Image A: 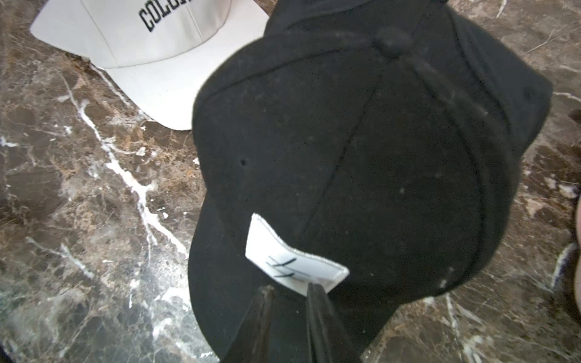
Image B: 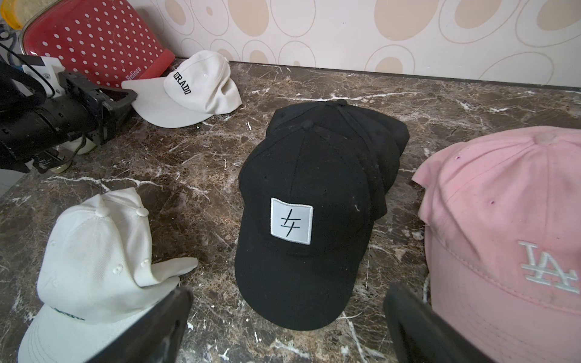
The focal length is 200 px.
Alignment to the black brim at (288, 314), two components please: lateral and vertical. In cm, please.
0.3 cm to the left / 14.8 cm down

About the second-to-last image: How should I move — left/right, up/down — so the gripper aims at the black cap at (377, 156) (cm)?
3.5 cm to the right / 5.9 cm up

